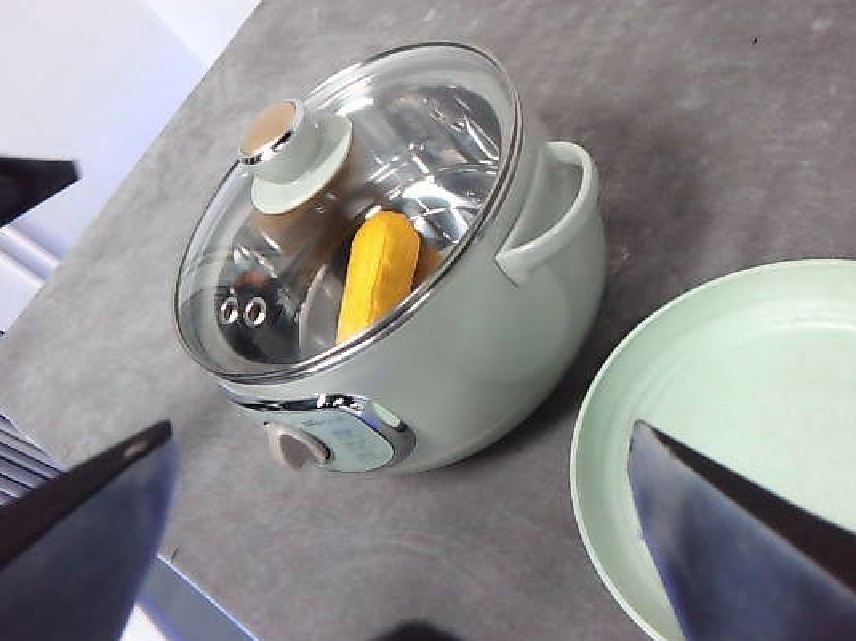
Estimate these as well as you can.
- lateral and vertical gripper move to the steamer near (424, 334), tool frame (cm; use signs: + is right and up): [1, -7]
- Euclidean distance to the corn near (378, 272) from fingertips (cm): 31
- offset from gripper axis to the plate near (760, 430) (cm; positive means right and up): [17, -11]
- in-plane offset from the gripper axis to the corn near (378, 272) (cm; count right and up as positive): [-2, -7]
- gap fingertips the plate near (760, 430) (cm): 27
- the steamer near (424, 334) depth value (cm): 34
